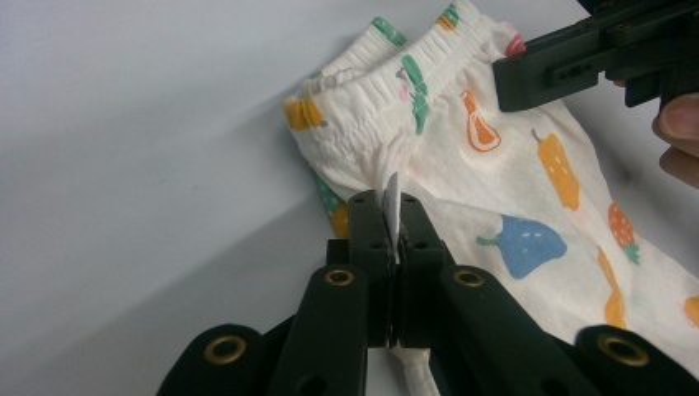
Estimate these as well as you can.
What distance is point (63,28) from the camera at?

Looks like 11.0 cm.

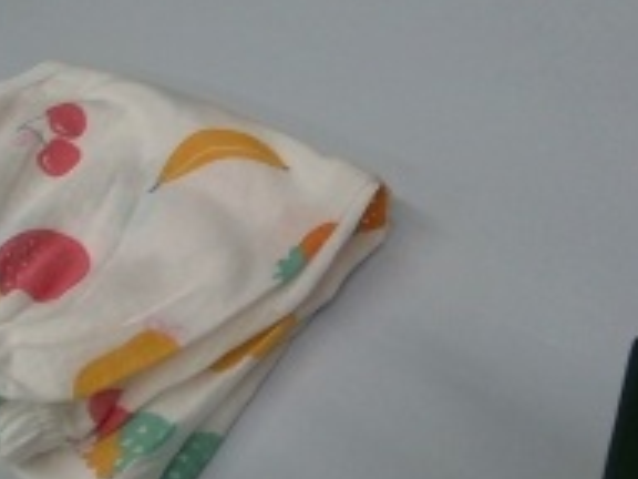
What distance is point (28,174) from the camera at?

Looks like 23.8 cm.

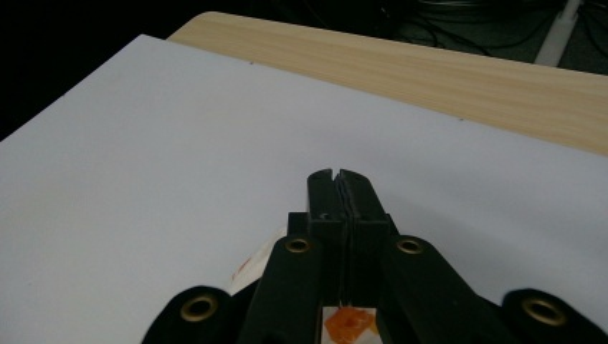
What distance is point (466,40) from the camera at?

Looks like 120.9 cm.

